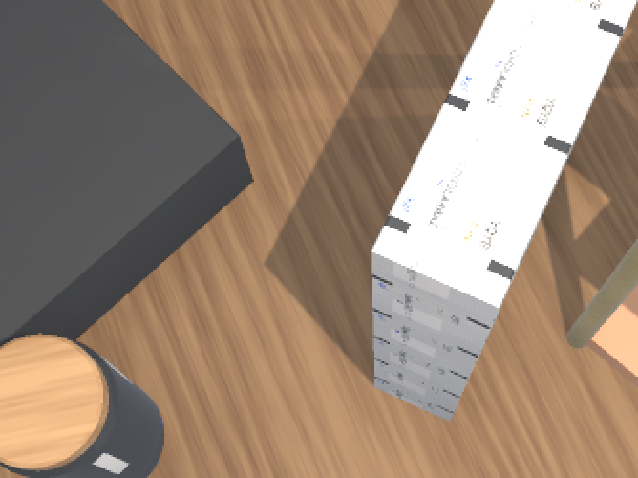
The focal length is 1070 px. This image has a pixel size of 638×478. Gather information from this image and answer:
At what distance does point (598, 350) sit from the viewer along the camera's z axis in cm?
66.0

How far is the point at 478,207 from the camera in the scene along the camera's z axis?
0.40m

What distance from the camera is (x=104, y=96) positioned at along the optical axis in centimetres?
65.4

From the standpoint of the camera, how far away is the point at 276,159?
720 millimetres

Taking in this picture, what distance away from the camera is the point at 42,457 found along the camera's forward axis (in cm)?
51.8

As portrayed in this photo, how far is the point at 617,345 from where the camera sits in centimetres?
65.1

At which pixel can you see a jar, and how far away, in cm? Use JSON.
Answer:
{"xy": [65, 417], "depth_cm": 52.3}

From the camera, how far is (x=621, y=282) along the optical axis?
20.80 inches

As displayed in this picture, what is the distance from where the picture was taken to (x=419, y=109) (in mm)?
725

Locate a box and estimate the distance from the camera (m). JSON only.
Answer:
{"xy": [18, 174], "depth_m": 0.642}
